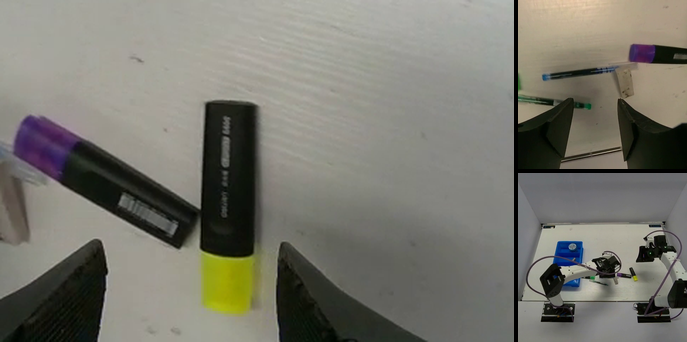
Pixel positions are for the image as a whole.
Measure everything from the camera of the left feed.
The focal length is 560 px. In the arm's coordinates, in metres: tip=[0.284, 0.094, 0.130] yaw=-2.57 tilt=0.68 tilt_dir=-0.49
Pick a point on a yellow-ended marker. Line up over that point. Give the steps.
Yellow-ended marker: pixel (230, 205)
Spot straight below the gripper: (295, 154)
Gap right in the image ≈ -0.027 m
Gap up in the image ≈ -0.023 m
Image right, in the arm's axes = (cos(yaw), sin(yaw)) = (cos(-2.57), sin(-2.57)) = (-0.841, -0.541)
Image up, in the arm's axes = (-sin(yaw), cos(yaw)) = (0.541, -0.841)
Move = gap right · image right + gap up · image up = -0.027 · (-0.841, -0.541) + (-0.023) · (0.541, -0.841) = (0.010, 0.034) m
Goal = tip + move = (0.284, 0.094) + (0.010, 0.034) = (0.294, 0.128) m
Distance to move = √(0.010² + 0.034²) = 0.035 m
Lined up before the move (within 0.02 m)? 0.035 ≥ 0.02, so no
